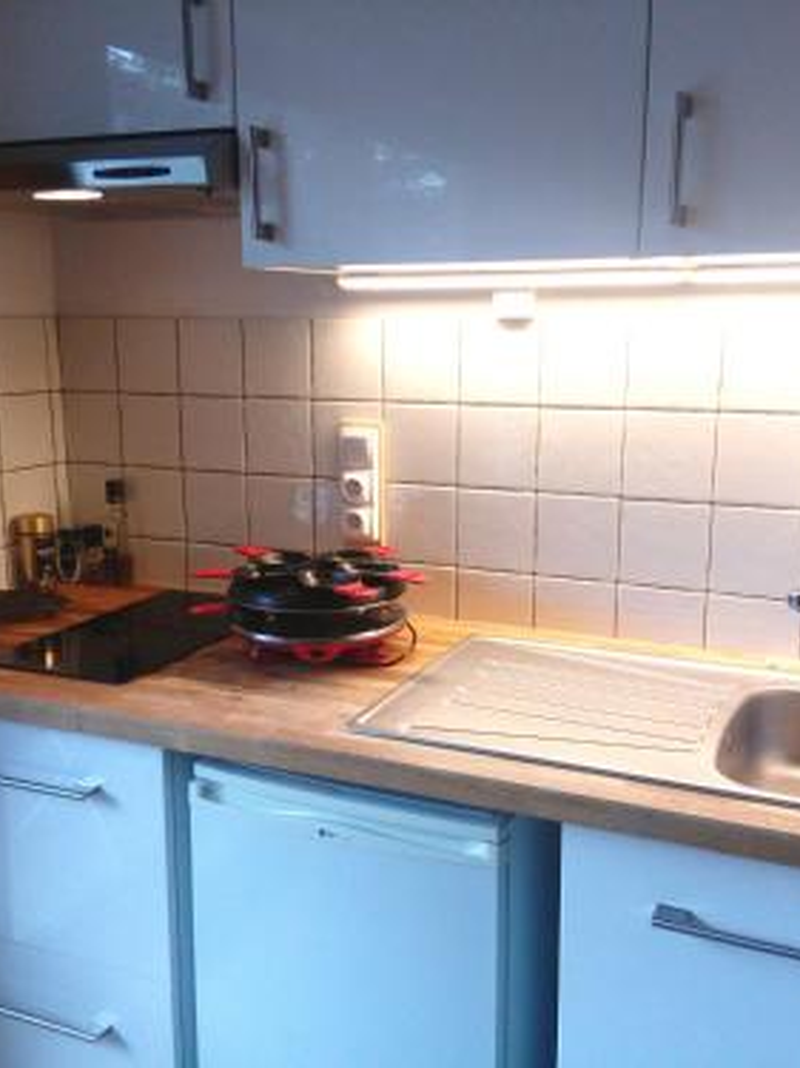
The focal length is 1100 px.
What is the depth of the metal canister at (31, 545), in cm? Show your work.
Edges: (31, 512), (31, 586)
Actual size ~ 13.8 cm
Size in pixels = 586 - 512 = 74 px
Distance = focal length * actual size / size in pixels = 1100 * 13.8 / 74 = 205.1 cm
